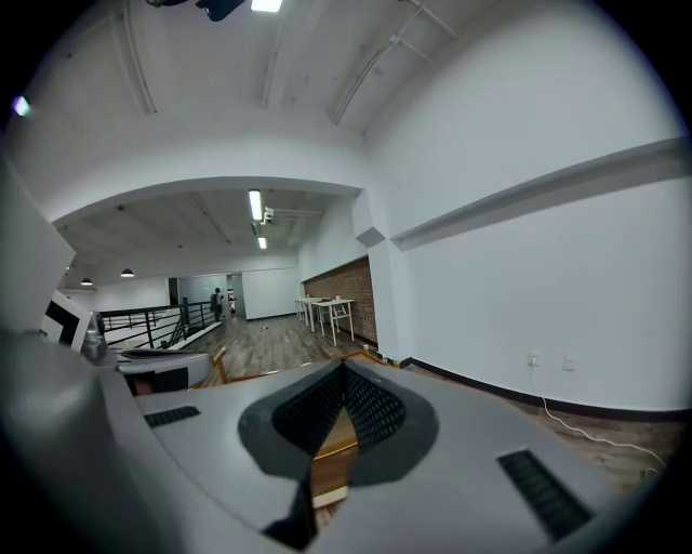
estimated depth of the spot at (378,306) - 196.9cm
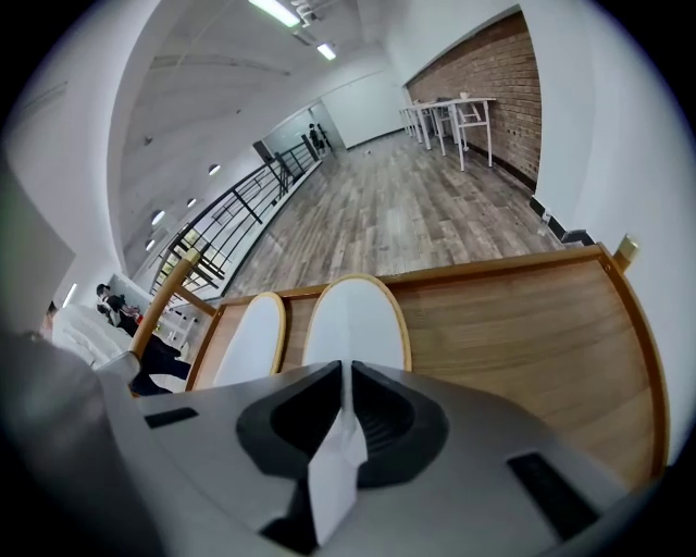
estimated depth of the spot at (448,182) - 137.4cm
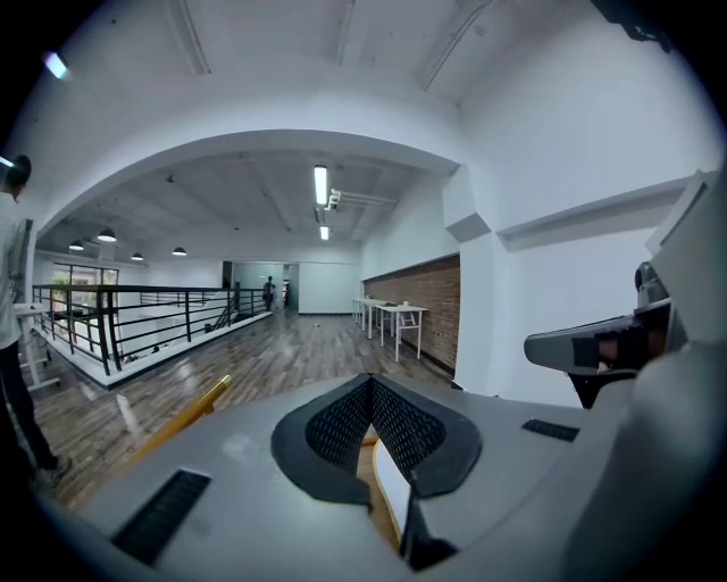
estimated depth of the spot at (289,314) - 575.4cm
